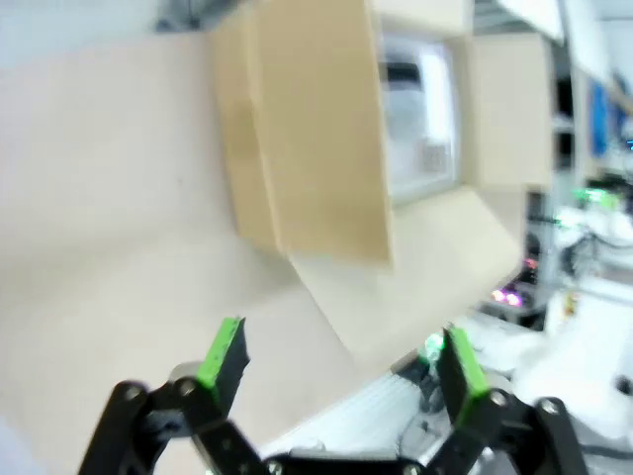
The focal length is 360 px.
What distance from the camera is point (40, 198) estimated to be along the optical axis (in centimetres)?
28.7

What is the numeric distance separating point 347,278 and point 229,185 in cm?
17.7

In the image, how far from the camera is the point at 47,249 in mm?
300

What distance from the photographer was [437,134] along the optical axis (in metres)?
0.48

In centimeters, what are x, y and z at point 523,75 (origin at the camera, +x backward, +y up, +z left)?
(-43.9, 25.4, -31.5)

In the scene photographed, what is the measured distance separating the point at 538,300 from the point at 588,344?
41.3 cm

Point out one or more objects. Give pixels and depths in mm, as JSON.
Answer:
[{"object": "box", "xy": [316, 129], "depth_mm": 268}]

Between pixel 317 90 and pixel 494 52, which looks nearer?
pixel 317 90

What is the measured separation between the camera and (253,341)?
46.9cm

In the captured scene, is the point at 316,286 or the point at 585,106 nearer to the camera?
the point at 316,286

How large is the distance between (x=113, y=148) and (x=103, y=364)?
24.5 cm

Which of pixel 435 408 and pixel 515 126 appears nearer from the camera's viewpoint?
pixel 515 126

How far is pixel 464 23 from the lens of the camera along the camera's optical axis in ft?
1.41

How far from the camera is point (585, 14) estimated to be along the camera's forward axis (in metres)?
1.24

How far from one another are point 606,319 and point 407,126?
1861 millimetres

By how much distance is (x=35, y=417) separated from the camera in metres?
0.30

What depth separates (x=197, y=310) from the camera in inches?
16.33

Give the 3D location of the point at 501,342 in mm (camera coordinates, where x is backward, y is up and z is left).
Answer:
(-787, -249, -461)
